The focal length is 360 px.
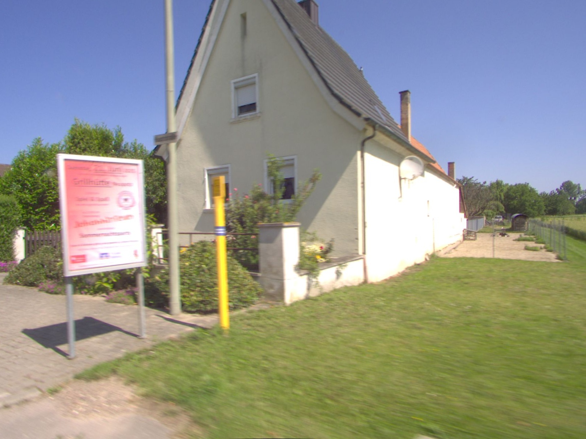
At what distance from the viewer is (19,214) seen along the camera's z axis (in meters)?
11.9

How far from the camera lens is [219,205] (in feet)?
41.7

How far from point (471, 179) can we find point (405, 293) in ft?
263

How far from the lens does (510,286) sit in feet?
33.4

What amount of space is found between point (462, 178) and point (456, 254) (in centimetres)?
6634

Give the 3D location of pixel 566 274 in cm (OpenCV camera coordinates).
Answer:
(922, 178, 1268)

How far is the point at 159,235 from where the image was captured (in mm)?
8392

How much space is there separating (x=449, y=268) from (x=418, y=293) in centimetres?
614

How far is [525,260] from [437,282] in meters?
9.74

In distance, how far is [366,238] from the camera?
10.2 metres

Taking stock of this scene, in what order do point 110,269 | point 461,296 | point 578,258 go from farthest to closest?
point 578,258, point 461,296, point 110,269

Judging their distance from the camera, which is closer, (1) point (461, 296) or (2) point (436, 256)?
(1) point (461, 296)

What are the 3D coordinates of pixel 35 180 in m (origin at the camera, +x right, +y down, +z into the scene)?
(-10.29, -1.52, 13.85)

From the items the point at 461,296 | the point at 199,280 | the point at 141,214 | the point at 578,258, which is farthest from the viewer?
the point at 578,258

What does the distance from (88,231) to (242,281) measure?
278cm

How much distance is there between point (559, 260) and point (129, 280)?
1870 centimetres

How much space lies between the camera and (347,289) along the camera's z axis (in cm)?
841

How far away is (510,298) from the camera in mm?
8401

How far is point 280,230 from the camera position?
21.2 ft

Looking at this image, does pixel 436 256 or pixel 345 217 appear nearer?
pixel 345 217

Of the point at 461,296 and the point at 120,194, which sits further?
the point at 461,296

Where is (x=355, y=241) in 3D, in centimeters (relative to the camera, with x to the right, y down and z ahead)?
(171, 60, 1005)

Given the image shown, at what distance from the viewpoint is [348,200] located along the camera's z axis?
10.1 m
